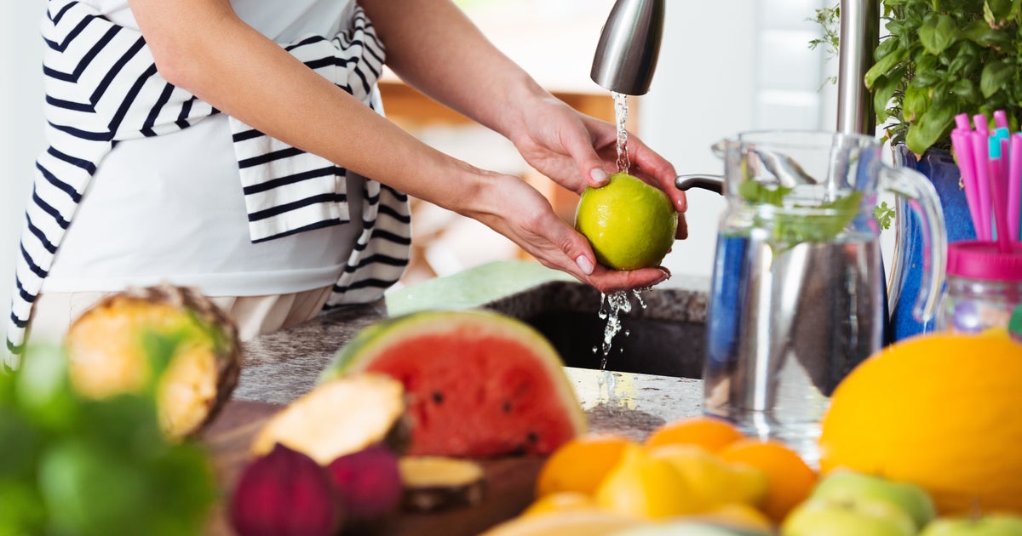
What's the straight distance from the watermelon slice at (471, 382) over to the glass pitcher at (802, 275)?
0.26 m
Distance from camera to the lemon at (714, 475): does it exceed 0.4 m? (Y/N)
Y
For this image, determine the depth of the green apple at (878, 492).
0.97 m
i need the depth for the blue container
1.52 m
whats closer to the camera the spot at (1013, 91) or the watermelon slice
the watermelon slice
